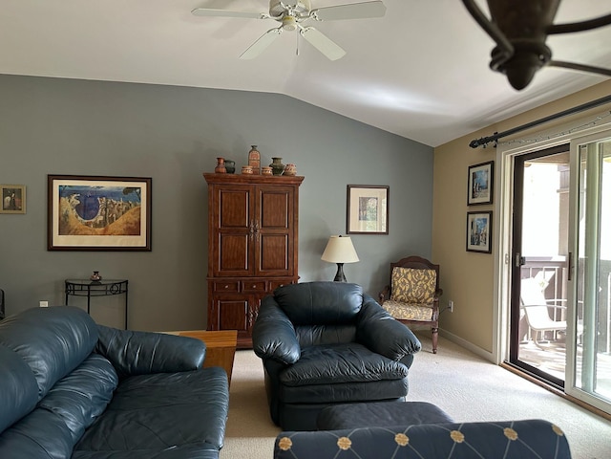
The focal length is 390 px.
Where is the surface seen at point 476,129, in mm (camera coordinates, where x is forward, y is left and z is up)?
(4180, -1828, 1064)

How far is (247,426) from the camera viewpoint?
2.62m

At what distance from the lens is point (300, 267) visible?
477cm

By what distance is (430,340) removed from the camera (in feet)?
15.0

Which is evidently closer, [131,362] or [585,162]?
[131,362]

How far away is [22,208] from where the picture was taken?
427cm

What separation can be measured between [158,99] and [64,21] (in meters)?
1.34

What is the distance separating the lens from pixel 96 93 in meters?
4.39

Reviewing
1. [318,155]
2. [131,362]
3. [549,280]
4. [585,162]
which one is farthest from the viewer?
[318,155]

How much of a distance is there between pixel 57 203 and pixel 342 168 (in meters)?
3.26

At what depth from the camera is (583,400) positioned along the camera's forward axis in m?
2.95

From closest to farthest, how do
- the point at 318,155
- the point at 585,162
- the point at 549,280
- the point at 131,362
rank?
1. the point at 131,362
2. the point at 585,162
3. the point at 549,280
4. the point at 318,155

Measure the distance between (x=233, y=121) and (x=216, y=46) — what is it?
1136 mm

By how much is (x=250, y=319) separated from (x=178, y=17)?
2.88 m

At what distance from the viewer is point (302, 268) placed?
4.78 m

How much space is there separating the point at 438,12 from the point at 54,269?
4.47 meters

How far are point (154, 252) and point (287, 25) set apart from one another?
3.03m

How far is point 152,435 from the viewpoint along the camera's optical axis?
5.56 ft

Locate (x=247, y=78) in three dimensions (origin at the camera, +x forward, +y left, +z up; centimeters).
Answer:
(431, 64, 166)

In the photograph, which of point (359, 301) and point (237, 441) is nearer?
point (237, 441)

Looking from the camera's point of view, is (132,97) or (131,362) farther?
(132,97)

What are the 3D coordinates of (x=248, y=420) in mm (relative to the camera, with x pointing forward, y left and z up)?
(2709, 393, -1317)

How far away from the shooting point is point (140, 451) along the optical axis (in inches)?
61.2
